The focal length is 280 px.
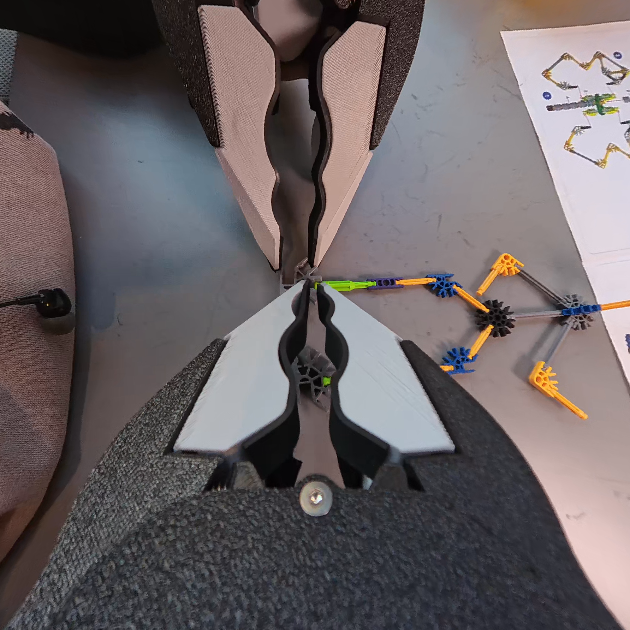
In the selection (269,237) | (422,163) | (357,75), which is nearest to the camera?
(357,75)

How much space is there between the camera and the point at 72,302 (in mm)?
151

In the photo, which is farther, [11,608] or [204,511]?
[11,608]

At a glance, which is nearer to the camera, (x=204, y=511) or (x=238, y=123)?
(x=204, y=511)

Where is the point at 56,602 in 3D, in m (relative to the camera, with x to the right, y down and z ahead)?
(-0.039, 0.044, 0.043)

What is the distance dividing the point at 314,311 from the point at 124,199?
0.140 meters

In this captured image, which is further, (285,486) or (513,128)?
(513,128)

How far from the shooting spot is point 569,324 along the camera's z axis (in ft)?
0.566

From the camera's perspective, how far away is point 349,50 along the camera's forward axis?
4.28 inches

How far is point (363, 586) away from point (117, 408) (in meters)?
0.157

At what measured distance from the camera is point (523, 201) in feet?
0.633

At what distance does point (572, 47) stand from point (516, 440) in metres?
0.298

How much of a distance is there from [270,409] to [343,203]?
108mm

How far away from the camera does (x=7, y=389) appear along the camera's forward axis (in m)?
0.123

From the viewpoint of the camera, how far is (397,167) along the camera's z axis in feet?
0.627

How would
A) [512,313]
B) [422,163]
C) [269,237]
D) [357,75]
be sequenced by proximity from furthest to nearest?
1. [422,163]
2. [512,313]
3. [269,237]
4. [357,75]

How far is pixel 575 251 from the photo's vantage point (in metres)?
0.188

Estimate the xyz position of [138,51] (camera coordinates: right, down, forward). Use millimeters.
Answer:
(-117, -175, 190)

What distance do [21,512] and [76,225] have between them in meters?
0.146

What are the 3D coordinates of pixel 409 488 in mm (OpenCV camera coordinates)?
(20, 37, 60)

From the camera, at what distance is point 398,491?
53 millimetres

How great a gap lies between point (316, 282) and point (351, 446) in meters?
0.111

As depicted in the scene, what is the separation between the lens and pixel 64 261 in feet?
0.486
